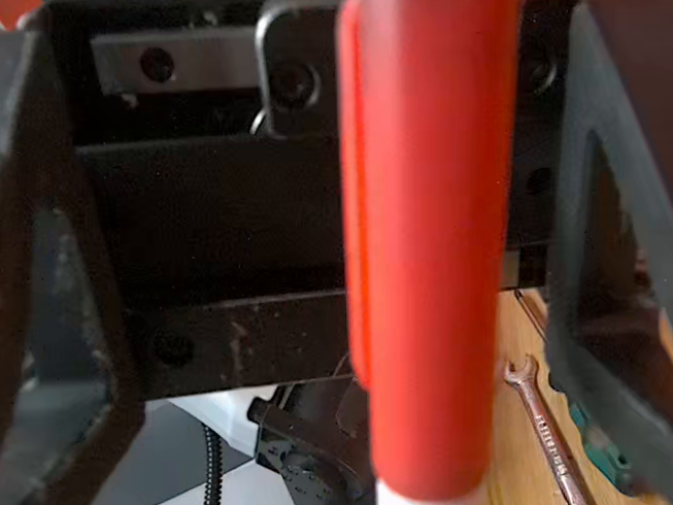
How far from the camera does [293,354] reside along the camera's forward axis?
0.447 feet

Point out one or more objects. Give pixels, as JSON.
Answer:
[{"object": "red cap", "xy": [422, 215]}]

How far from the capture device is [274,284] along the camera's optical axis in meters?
0.14

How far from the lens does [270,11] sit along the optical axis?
0.370 ft

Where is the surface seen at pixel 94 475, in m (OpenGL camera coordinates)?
(-0.039, -0.035, -0.120)

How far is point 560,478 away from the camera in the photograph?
411 millimetres

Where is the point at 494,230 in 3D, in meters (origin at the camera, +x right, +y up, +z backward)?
(0.013, 0.002, -0.057)

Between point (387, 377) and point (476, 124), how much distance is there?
0.065 ft

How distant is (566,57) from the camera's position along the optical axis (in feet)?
0.38

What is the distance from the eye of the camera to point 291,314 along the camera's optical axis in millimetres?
134

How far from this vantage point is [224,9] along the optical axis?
0.393 ft

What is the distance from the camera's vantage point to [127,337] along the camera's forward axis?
135 mm
